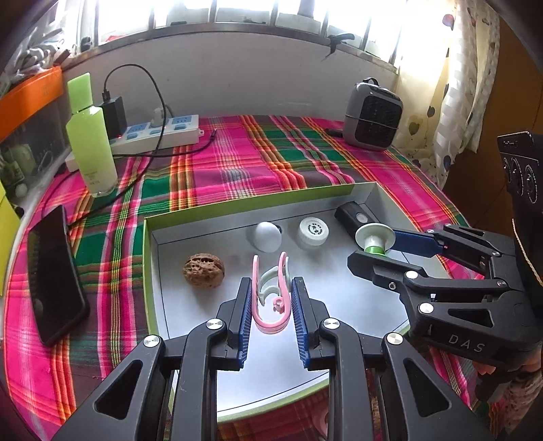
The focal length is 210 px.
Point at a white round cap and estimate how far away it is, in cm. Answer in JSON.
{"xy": [313, 232], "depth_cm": 17.4}
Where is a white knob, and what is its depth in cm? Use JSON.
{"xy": [268, 236], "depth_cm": 16.4}
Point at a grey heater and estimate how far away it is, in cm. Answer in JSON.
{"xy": [371, 117], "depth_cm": 31.1}
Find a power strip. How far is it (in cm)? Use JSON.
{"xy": [155, 132], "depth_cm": 26.0}
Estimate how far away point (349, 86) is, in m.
0.472
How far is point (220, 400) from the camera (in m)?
0.098
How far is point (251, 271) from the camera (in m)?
0.165
